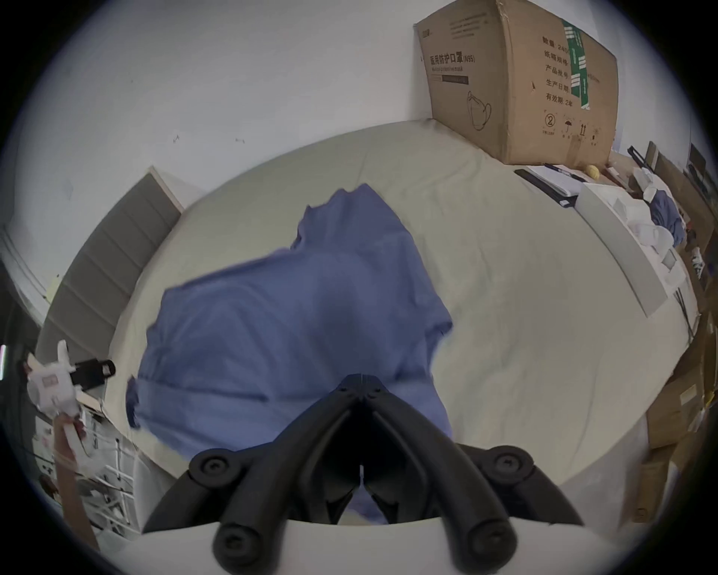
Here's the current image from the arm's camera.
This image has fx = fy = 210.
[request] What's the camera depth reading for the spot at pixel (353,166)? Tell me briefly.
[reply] Approximately 52.8cm.
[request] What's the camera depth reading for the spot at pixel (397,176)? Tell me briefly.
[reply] Approximately 43.8cm.
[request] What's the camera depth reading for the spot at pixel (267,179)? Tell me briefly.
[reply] Approximately 67.4cm.
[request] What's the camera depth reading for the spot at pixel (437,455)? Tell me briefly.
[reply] Approximately 4.7cm.
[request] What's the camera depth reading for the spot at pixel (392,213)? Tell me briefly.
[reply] Approximately 35.3cm.
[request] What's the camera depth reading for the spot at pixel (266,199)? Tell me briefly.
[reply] Approximately 55.1cm.
